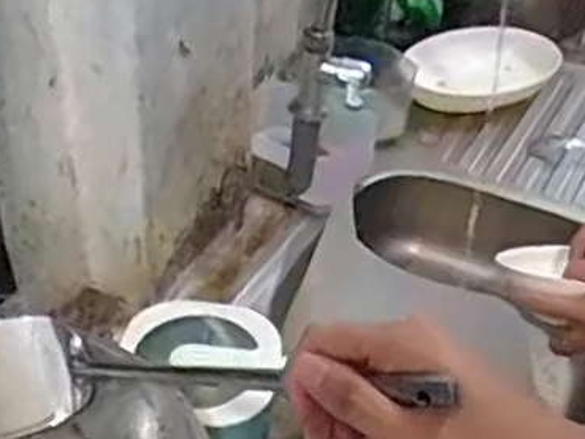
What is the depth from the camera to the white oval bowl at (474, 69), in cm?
125.9
